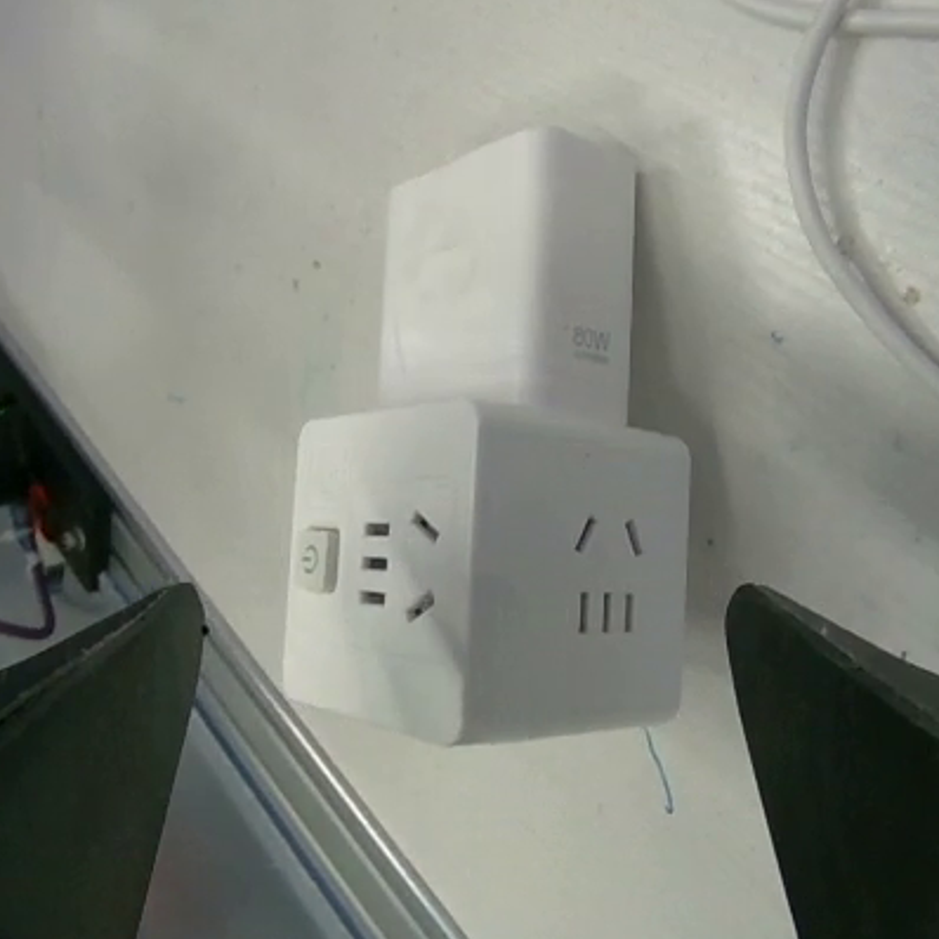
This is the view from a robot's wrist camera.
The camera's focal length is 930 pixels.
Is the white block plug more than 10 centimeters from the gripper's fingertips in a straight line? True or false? False.
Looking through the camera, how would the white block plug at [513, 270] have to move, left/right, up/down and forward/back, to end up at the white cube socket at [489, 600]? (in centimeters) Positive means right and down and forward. [-0.5, +6.0, -2.4]
